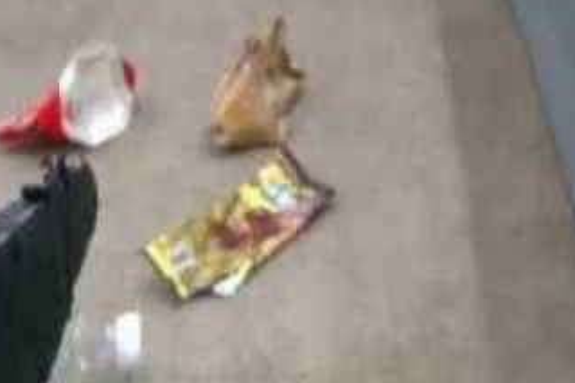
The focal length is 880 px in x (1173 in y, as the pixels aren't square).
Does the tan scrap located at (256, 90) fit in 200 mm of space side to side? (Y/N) Y
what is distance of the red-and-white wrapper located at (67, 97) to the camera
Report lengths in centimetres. 94.1 cm
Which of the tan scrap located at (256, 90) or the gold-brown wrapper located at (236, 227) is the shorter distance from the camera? the gold-brown wrapper
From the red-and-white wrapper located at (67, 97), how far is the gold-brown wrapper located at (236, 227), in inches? 9.5 in
